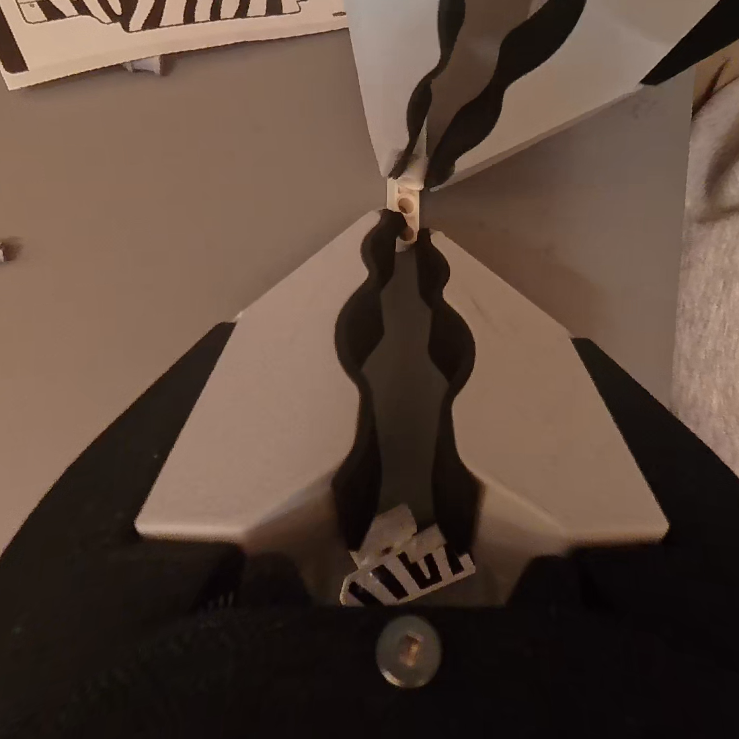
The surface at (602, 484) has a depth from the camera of 7.1 centimeters.
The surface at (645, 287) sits 17.5 centimeters from the camera.
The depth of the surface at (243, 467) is 7.6 centimeters.
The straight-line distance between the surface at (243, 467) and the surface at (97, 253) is 8.4 centimeters.
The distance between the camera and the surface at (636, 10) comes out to 8.0 centimeters.
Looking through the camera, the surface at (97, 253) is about 13.2 centimeters away.
